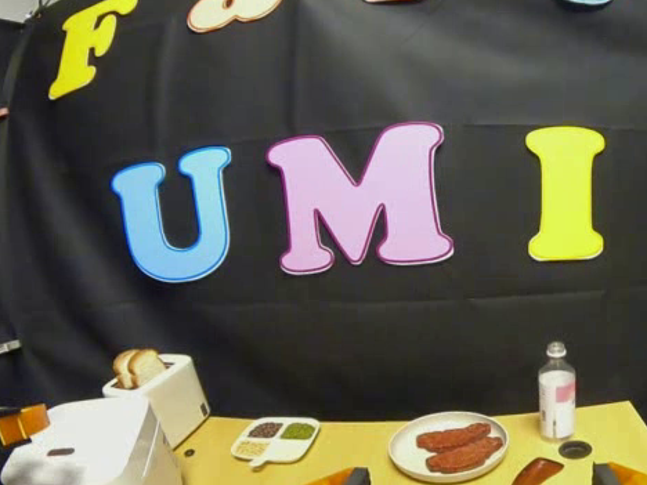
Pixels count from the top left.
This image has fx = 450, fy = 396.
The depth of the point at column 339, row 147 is thirty-five inches.
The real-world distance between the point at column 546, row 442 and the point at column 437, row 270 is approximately seventeen inches.
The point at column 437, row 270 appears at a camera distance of thirty-three inches.
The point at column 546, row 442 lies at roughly twenty-three inches from the camera.
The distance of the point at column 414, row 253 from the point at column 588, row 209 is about fourteen inches.
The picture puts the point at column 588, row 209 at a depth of thirty inches.
